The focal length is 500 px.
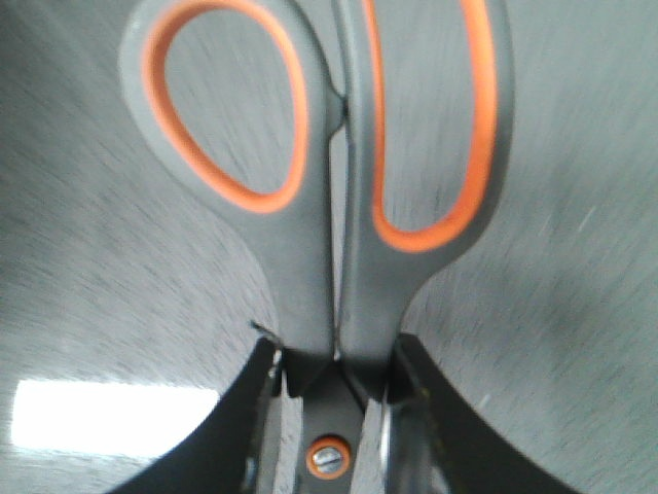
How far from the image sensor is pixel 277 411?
0.083 m

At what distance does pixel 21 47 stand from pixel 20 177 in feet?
0.258

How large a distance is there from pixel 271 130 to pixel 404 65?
0.300 feet

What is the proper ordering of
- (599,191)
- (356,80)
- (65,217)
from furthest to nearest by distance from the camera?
(599,191), (65,217), (356,80)

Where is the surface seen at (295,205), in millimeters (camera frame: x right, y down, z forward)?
(-7, -6, 97)

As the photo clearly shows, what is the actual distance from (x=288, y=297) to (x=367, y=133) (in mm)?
37

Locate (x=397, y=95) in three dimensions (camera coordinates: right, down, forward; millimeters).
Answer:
(39, -86, 309)

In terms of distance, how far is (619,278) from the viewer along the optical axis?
0.985 ft

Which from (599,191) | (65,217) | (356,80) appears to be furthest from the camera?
(599,191)

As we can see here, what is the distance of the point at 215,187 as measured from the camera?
3.67 inches

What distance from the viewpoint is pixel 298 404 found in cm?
25.3

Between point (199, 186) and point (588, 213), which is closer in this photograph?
point (199, 186)

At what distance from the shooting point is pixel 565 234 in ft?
0.991

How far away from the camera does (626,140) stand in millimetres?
313

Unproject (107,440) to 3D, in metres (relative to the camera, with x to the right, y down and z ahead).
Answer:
(-0.120, 0.109, 0.270)

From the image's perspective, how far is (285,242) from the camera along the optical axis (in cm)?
10.0

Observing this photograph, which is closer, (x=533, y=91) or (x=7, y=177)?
(x=7, y=177)

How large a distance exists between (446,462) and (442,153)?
0.834 feet

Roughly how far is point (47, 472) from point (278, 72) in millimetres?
255

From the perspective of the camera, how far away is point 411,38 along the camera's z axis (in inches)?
12.35

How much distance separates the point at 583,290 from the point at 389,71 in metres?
0.175

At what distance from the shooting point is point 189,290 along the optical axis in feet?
0.931

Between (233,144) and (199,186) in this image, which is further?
(233,144)
